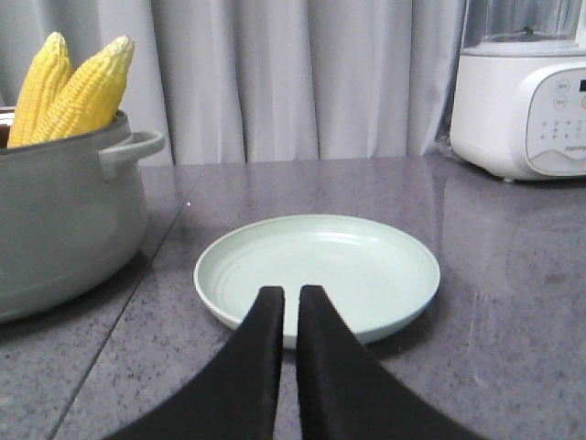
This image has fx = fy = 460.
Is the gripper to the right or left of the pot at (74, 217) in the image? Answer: right
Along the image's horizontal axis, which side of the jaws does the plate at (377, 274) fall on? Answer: right
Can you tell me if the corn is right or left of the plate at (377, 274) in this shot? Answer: left
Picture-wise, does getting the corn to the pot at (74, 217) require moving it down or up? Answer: down
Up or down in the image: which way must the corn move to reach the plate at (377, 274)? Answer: down
